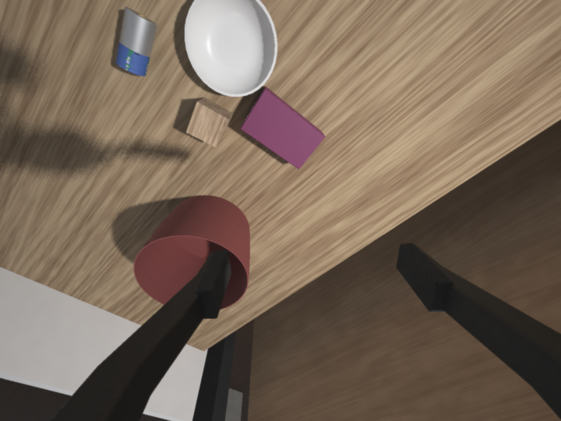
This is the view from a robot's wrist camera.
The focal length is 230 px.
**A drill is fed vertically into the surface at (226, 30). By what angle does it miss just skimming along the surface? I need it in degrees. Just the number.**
90

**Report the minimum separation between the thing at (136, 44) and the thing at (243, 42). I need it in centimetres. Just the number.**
4

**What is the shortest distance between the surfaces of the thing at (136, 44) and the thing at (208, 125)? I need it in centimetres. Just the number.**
7

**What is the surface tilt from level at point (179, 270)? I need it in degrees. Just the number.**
86

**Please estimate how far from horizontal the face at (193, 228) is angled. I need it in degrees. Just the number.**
89

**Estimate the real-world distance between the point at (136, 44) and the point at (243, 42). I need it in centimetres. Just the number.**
13

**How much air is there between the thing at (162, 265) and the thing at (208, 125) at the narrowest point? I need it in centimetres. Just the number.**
10

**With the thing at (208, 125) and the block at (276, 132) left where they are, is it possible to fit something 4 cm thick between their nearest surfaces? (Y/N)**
N

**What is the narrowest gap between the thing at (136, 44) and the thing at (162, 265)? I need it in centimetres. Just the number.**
19

